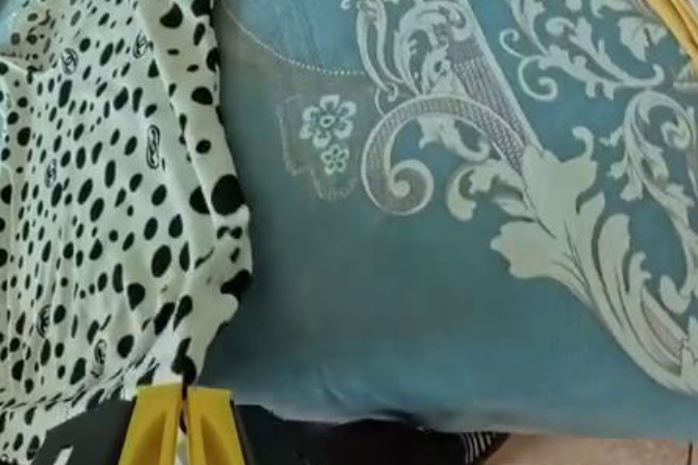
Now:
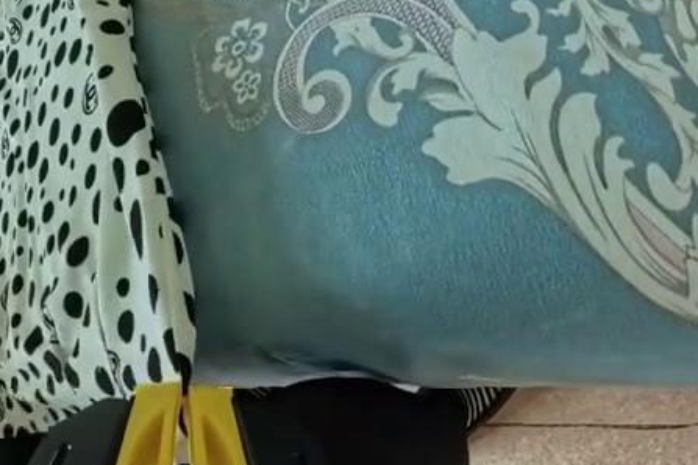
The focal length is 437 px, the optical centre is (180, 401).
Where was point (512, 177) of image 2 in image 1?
[559, 276]
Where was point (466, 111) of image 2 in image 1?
[528, 218]
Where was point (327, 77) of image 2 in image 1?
[412, 166]
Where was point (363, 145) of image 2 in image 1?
[441, 233]
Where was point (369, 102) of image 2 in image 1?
[448, 195]
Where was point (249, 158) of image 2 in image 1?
[334, 226]
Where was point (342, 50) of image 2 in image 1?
[427, 144]
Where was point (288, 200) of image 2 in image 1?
[370, 269]
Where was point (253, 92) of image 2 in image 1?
[341, 166]
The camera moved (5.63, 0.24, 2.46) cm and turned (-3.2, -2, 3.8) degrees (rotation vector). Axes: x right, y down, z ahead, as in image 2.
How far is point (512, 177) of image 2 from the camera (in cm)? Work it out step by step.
Same point in image 1: (559, 276)
Lens distortion: too large to triangulate
Estimated depth ~ 11.3 cm
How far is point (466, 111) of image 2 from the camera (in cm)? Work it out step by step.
Same point in image 1: (528, 218)
Lens distortion: too large to triangulate
Estimated depth ~ 12.0 cm
